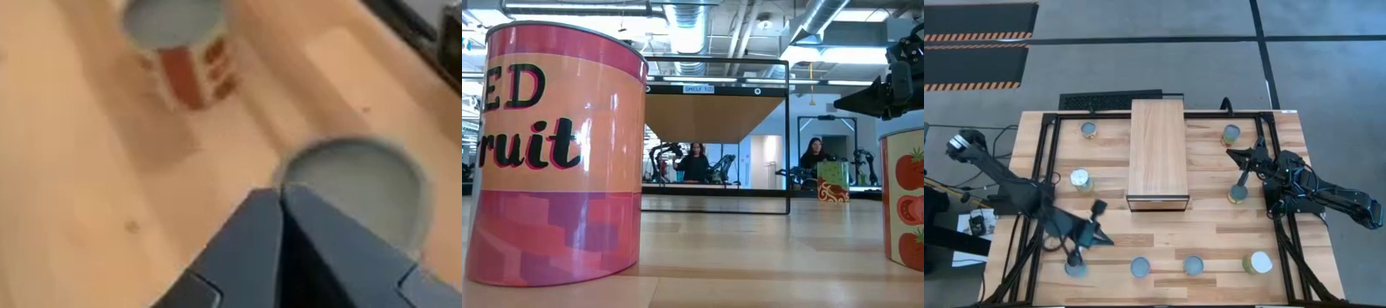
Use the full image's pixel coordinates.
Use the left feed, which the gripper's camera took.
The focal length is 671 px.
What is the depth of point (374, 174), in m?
0.34
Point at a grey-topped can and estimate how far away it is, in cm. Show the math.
Pixel: (358, 179)
Opposite edges: (306, 147), (430, 216)
Span in pixels = √((430 − 306)² + (216 − 147)²) = 142 px
True span ≈ 6.9 cm
Distance from the camera = focal length × true span / span in pixels = 671 × 6.9 / 142 = 32.6 cm
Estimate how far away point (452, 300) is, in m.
0.07
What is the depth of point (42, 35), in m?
0.45
